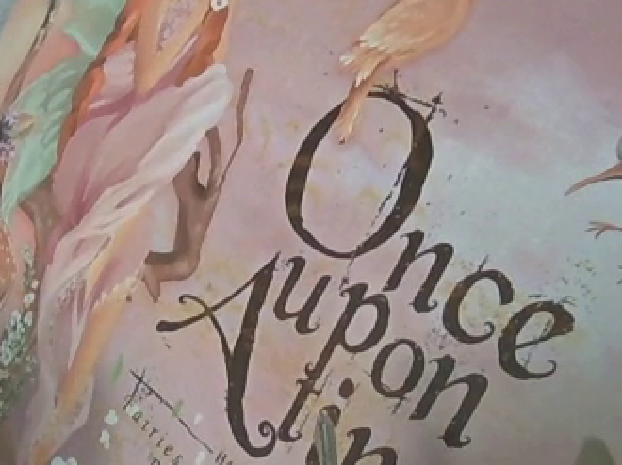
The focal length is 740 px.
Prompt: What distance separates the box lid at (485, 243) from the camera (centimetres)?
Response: 9.9 cm

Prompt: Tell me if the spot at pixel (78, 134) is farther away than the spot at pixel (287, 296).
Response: Yes

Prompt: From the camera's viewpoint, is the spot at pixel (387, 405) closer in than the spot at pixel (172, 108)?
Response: Yes

